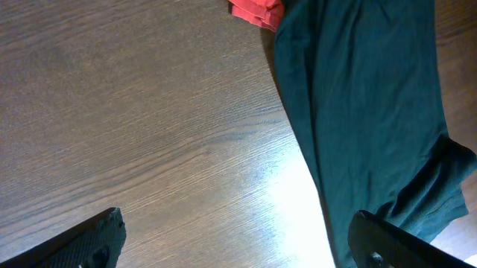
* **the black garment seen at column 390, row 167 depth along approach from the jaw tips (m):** 0.22
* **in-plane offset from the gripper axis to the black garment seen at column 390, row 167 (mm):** right: 215; down: 112
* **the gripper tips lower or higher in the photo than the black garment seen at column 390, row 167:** lower
